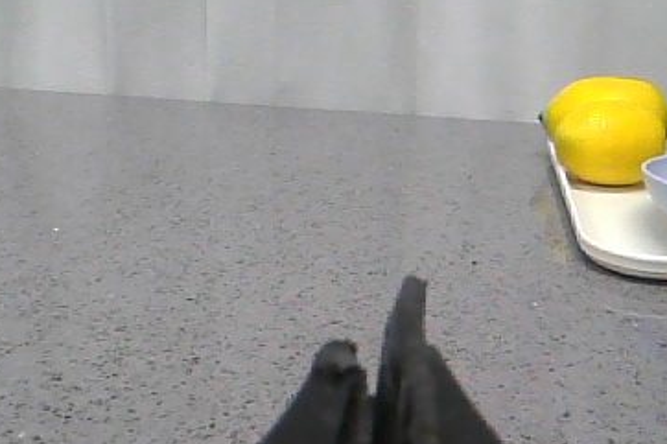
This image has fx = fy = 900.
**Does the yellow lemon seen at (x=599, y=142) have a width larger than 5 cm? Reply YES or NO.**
YES

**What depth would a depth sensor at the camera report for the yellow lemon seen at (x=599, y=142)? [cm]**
57.4 cm

